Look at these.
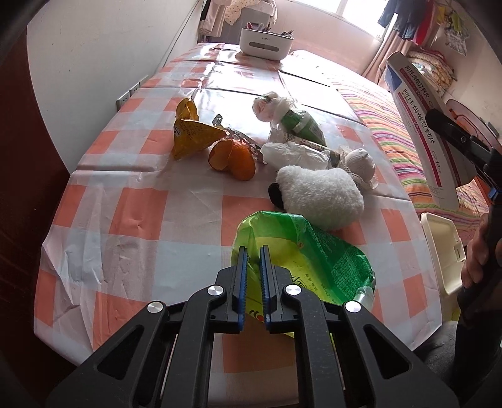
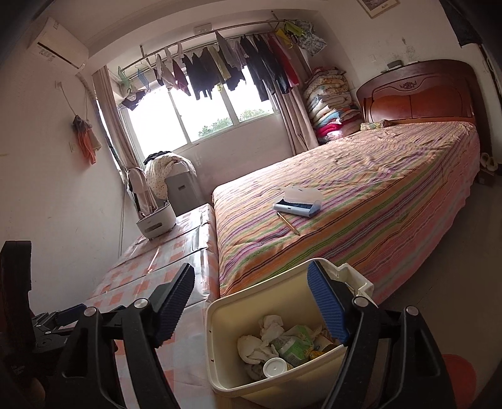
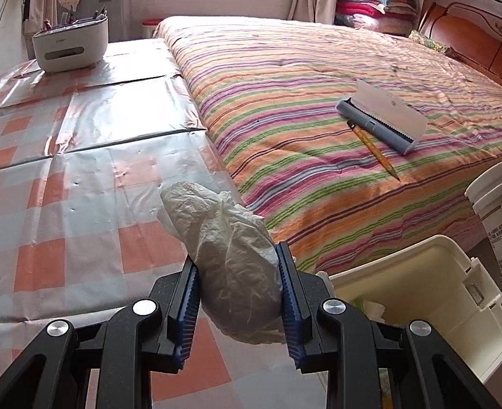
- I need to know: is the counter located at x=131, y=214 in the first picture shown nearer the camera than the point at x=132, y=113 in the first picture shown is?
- Yes
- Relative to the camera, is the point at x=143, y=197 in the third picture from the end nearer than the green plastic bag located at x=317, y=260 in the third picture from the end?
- No
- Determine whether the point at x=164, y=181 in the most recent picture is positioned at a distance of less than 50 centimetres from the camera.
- Yes
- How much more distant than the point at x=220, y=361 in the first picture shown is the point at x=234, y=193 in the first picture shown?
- It's 9.2 centimetres deeper.
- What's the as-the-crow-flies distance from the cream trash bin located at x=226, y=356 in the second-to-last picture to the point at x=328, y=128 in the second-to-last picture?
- Estimated: 272.8 centimetres.
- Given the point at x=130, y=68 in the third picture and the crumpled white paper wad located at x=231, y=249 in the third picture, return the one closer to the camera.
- The crumpled white paper wad located at x=231, y=249 in the third picture is nearer.
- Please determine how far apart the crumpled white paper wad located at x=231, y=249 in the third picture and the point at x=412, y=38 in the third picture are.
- About 236.3 centimetres.
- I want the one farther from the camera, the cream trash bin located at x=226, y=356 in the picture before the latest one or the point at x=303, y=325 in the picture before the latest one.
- The more distant is the point at x=303, y=325 in the picture before the latest one.
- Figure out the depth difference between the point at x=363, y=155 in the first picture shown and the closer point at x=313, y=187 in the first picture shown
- Around 5.7 centimetres, I think.
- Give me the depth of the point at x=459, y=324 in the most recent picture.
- Maybe 26.0 centimetres.
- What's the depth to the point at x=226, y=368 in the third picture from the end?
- It's 10.8 centimetres away.
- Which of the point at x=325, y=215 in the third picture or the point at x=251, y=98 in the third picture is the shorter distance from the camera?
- The nearer one is the point at x=325, y=215 in the third picture.
